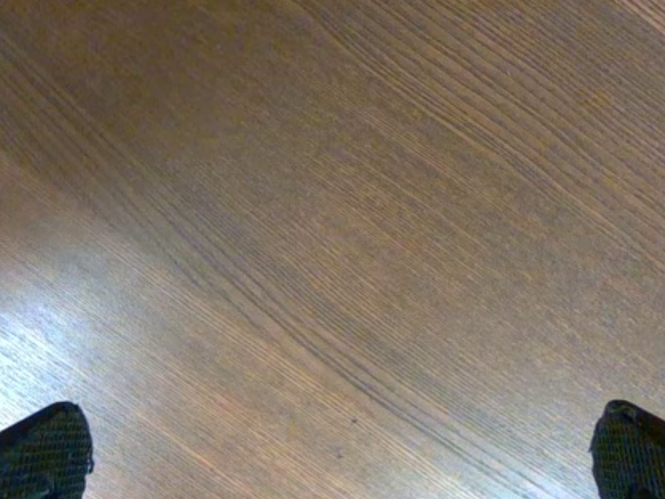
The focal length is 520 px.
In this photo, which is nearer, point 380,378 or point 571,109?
point 571,109

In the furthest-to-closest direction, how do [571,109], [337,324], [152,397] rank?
[152,397] → [337,324] → [571,109]

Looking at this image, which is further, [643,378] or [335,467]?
[335,467]

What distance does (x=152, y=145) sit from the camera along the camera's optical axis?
1.045ft

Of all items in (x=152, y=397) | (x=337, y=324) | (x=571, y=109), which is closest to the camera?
(x=571, y=109)

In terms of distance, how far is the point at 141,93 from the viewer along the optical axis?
314 mm

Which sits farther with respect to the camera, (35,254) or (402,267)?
(35,254)

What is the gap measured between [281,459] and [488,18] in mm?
298

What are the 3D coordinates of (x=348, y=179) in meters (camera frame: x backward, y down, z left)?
(-0.306, -0.041, -0.010)

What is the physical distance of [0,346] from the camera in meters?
0.36

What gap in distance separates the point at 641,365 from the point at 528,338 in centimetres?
6.8

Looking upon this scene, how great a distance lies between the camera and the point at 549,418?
31.3 centimetres

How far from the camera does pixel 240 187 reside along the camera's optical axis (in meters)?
0.32

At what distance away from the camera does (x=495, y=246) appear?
0.30 m

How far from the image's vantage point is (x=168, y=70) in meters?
0.31

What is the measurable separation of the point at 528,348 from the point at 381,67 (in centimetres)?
18.7

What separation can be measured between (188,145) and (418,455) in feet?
0.79

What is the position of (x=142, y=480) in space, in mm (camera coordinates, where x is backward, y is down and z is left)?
(-359, 159, 130)

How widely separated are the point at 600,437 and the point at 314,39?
26.2 centimetres

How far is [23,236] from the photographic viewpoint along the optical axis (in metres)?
0.34

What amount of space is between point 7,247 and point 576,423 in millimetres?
380

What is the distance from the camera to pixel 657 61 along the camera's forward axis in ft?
0.90

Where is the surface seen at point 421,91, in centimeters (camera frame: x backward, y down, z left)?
(-29.2, -9.0, -5.1)
